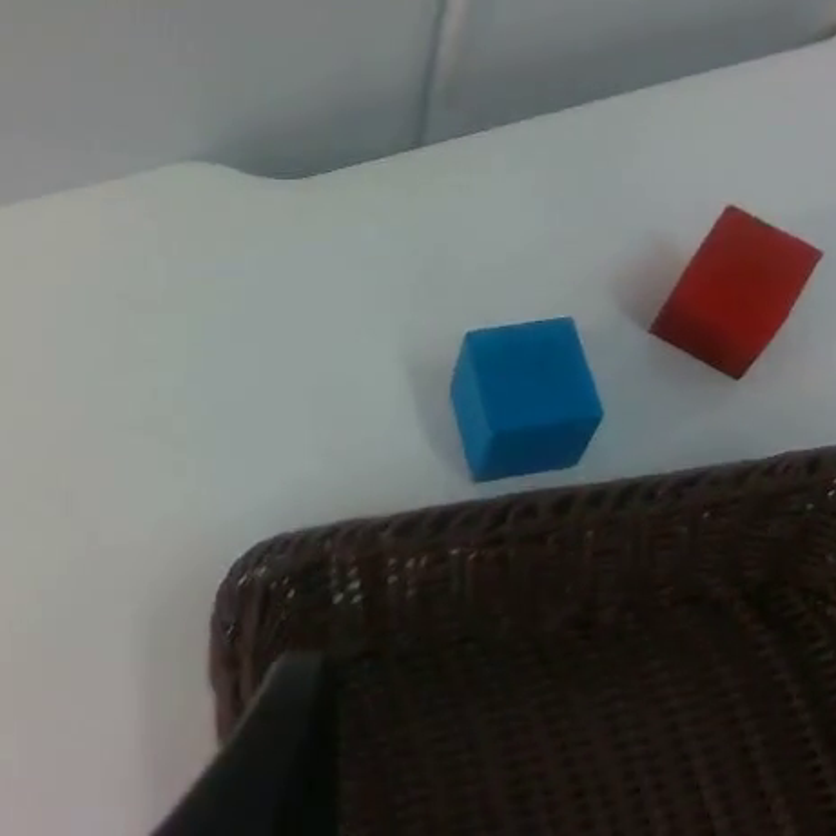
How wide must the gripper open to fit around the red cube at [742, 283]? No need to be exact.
2 in
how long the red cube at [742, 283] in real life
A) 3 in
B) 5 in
A) 3 in
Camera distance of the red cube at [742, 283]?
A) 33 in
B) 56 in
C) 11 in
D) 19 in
D) 19 in
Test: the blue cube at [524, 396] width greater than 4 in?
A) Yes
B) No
B) No
